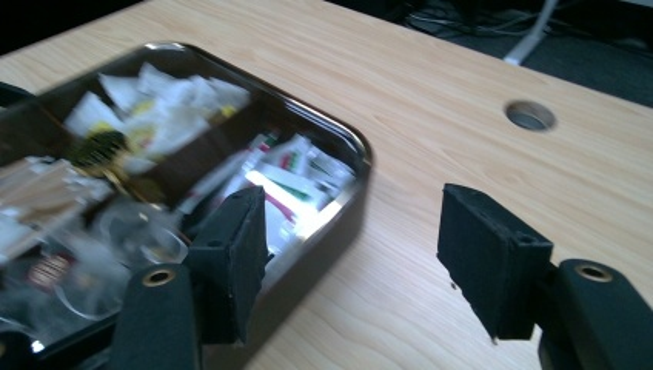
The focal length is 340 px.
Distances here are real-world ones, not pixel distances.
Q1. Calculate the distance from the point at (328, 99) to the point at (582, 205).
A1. 24.6 centimeters

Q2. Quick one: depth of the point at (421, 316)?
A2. 21.3 centimeters

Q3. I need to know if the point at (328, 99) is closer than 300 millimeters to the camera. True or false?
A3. false

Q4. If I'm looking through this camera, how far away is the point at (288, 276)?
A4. 17.5 centimeters

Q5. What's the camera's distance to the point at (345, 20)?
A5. 46.4 centimeters

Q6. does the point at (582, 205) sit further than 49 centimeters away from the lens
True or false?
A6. false

